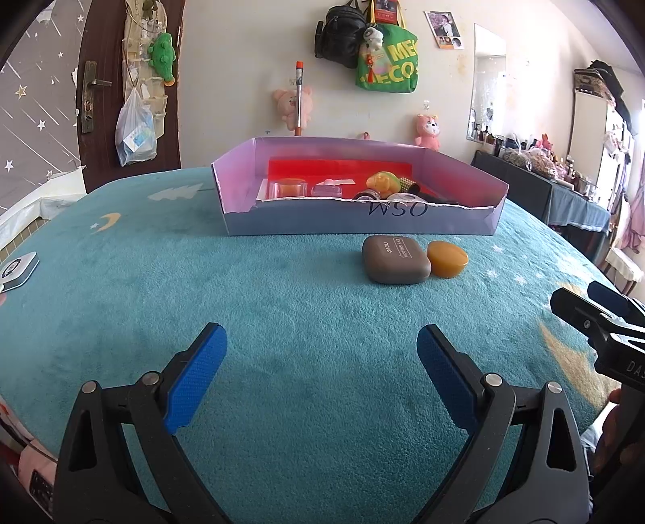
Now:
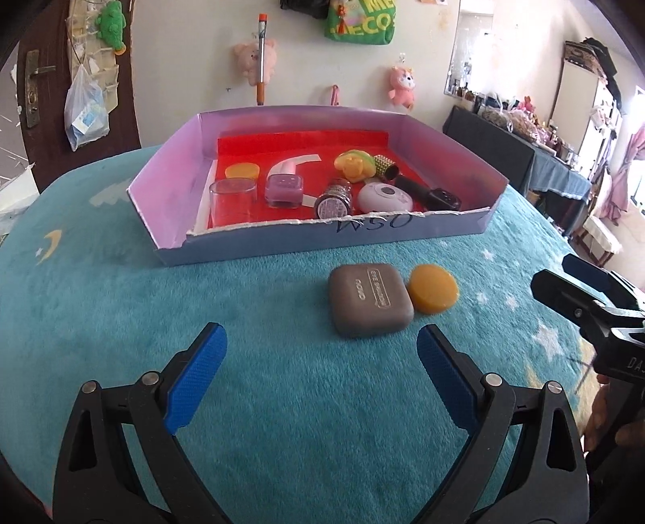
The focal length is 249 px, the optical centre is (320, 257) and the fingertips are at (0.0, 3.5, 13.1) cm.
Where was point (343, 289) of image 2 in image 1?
[373, 247]
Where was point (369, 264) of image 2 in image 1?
[394, 235]
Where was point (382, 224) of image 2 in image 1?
[404, 210]
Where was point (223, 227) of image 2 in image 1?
[285, 198]
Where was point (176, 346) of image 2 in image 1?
[232, 282]
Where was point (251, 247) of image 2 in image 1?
[302, 224]
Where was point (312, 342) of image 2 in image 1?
[349, 284]
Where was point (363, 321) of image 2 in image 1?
[390, 266]
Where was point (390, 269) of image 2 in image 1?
[411, 240]
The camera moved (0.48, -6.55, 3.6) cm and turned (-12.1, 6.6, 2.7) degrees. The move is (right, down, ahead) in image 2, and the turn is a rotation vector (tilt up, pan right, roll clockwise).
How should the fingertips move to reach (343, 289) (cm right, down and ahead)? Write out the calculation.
Same point in image 1: (373, 247)
Lens distortion: small
Without the rotation = (373, 247) rotated by (12.1, -6.6, -2.7) degrees = (343, 192)
Shift in y = 192 - 289 = -97 px
Pixels from centre = 192 - 257 = -65 px
Depth = (focal length * move down - pixels from centre * move ahead) / shift = (249 * (-6.55) - (-65) * 3.6) / (-97) = (-1630.95 - (-234)) / (-97) = -1396.95 / (-97) = 14.4 cm
Right of the camera = (x - centre x) * depth / focal length = (343 - 320) * 14.4 / 249 = 1.3 cm
Down from the camera = (y - centre y) * depth / focal length = (289 - 257) * 14.4 / 249 = 1.9 cm
From the fingertips = (right, down, depth) - fingertips = (1.3, 1.9, 14.4) - (0.0, 3.5, 13.1) = (1.3, -1.6, 1.3) cm
Would closing now pinch that exact spot? no
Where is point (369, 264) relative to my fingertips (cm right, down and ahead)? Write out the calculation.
Same point in image 1: (394, 235)
Lens distortion: small
Without the rotation = (394, 235) rotated by (12.1, -6.6, -2.7) degrees = (364, 179)
Shift in y = 179 - 264 = -85 px
Pixels from centre = 179 - 257 = -78 px
Depth = (focal length * move down - pixels from centre * move ahead) / shift = (249 * (-6.55) - (-78) * 3.6) / (-85) = (-1630.95 - (-280.8)) / (-85) = -1350.15 / (-85) = 15.9 cm
Right of the camera = (x - centre x) * depth / focal length = (369 - 320) * 15.9 / 249 = 3.1 cm
Down from the camera = (y - centre y) * depth / focal length = (264 - 257) * 15.9 / 249 = 0.4 cm
From the fingertips = (right, down, depth) - fingertips = (3.1, 0.4, 15.9) - (0.0, 3.5, 13.1) = (3.1, -3.1, 2.8) cm
Would closing now pinch that exact spot? no
